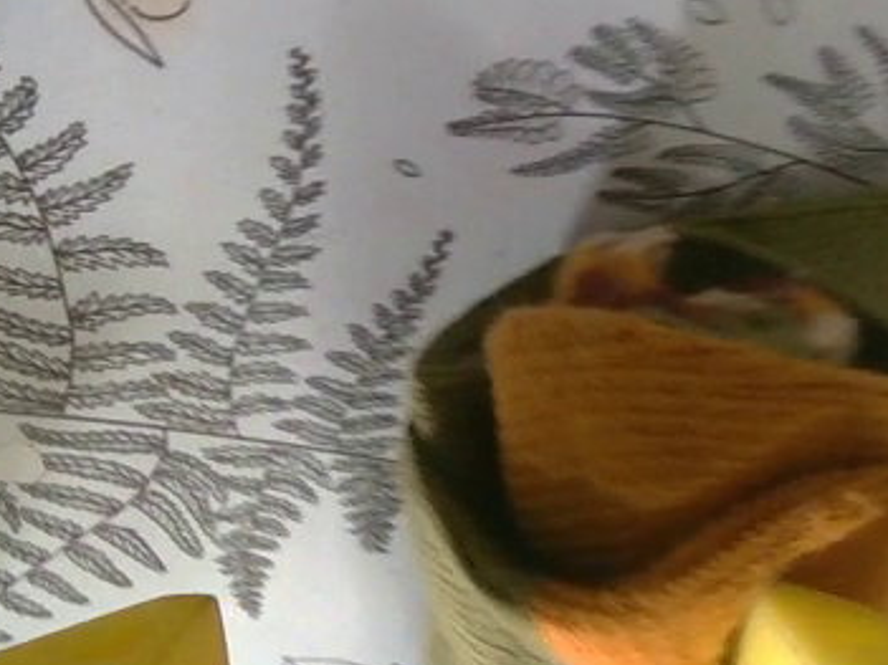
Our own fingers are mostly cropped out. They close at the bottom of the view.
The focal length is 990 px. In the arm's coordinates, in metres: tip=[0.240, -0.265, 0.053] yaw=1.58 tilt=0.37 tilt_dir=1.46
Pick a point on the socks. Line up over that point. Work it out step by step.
Socks: at (656, 431)
Where the gripper would land: (460, 600)
Error right in the image ≈ 0.019 m
Error up in the image ≈ 0.017 m
Image right, in the arm's axes = (cos(yaw), sin(yaw)) = (cos(1.58), sin(1.58)) = (-0.009, 1.000)
Image up, in the arm's axes = (-sin(yaw), cos(yaw)) = (-1.000, -0.009)
Move = error right × image right + error up × image up = 0.019 × (-0.009, 1.000) + 0.017 × (-1.000, -0.009) = (-0.017, 0.019) m
New position = tip + move = (0.240, -0.265) + (-0.017, 0.019) = (0.223, -0.246) m
Distance to move = √((-0.017)² + 0.019²) = 0.025 m
Lined up to begin with (within 0.02 m)? 0.025 ≥ 0.02, so no
